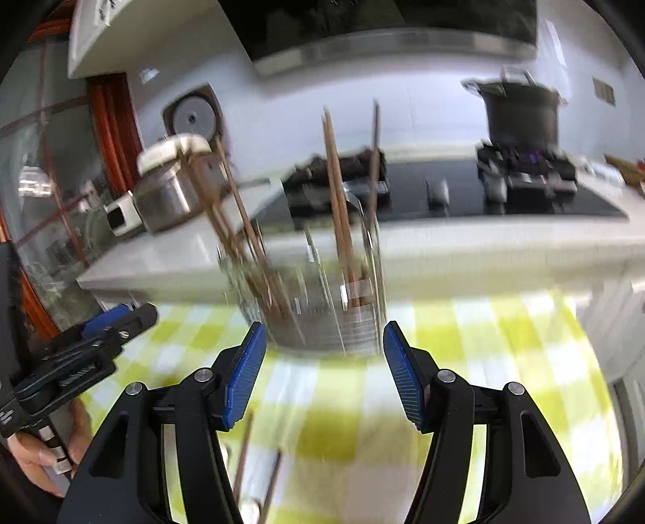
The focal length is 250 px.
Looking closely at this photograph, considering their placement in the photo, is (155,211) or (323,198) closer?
(323,198)

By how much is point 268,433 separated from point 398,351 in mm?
198

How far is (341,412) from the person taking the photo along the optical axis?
0.725 feet

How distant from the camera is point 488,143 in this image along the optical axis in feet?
1.527

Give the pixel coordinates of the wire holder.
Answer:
(323, 319)

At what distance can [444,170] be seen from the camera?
0.511 metres

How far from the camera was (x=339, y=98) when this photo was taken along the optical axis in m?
0.669

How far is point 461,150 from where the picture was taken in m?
0.653

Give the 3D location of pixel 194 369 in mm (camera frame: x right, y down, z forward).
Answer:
(-187, 148, 303)

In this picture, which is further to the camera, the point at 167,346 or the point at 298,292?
the point at 167,346

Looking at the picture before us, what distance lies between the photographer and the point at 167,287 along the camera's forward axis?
0.398 meters

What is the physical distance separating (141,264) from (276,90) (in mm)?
683

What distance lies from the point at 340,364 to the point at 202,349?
0.708 ft

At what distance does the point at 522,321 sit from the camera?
0.242m

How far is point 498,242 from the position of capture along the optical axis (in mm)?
238

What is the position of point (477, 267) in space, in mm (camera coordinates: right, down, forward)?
(180, 1, 252)

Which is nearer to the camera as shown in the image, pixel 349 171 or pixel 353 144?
pixel 349 171

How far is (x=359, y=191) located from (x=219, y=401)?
17.57 inches
